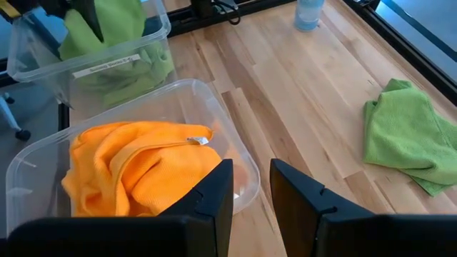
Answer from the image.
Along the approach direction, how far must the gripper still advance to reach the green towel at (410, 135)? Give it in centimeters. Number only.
26.8

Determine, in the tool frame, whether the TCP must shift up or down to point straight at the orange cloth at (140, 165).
down

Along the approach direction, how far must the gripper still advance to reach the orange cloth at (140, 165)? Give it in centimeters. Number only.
13.9

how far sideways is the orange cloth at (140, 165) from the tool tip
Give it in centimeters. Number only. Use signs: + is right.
-11.8

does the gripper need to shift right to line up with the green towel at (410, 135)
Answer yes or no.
yes

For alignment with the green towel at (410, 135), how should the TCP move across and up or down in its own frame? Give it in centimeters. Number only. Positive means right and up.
(29.0, -9.3)

